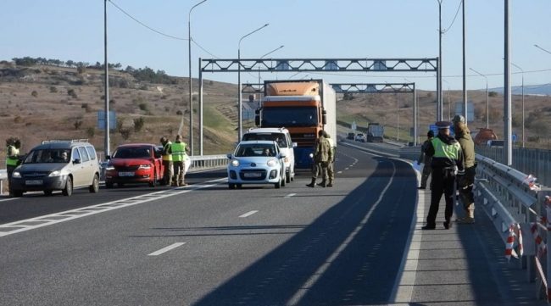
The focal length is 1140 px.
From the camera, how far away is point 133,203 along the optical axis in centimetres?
2930

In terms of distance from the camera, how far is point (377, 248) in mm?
16891

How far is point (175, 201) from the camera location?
97.9 ft

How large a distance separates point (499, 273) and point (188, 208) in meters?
13.8

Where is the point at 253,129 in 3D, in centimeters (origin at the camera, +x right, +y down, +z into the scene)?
(-87, -92, 4394)

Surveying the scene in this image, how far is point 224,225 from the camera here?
21281mm

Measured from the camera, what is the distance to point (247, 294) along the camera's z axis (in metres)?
12.0

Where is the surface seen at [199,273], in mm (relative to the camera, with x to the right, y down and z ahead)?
(-930, 1475, 13945)

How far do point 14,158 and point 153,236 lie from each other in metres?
17.2

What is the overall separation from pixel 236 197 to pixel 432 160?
38.8 ft

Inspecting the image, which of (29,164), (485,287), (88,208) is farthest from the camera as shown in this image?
(29,164)

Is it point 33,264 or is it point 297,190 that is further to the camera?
point 297,190

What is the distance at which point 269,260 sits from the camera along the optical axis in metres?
15.3

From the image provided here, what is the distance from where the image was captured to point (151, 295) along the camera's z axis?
1200 cm

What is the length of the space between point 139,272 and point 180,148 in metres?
24.8

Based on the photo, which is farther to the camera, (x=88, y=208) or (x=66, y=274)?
(x=88, y=208)

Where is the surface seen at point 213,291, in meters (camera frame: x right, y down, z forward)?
(-0.68, 1.50, 12.34)

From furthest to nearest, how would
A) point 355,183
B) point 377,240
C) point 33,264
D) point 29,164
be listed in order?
point 355,183
point 29,164
point 377,240
point 33,264

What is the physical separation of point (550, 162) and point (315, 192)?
9612 mm

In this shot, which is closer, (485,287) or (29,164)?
(485,287)

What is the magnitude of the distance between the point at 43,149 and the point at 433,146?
1704cm

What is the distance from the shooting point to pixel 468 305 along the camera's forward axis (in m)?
11.3

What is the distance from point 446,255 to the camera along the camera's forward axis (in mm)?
15953
